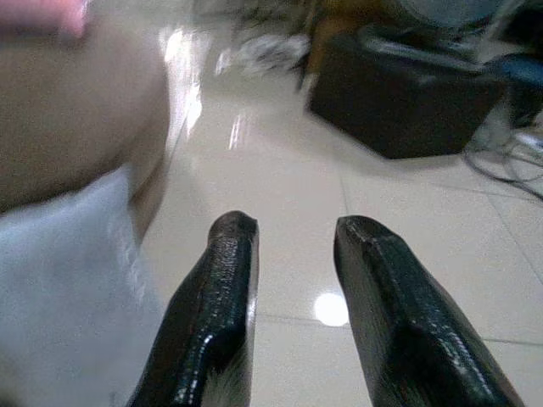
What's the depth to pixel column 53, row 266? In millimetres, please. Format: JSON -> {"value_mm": 413}
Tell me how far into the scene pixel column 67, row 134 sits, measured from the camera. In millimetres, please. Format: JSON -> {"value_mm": 492}
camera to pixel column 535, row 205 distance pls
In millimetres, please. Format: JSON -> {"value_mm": 1155}
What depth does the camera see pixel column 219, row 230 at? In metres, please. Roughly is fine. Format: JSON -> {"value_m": 0.08}
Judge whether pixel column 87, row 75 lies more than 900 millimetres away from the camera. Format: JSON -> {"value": false}
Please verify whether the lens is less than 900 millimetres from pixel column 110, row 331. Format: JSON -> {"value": true}
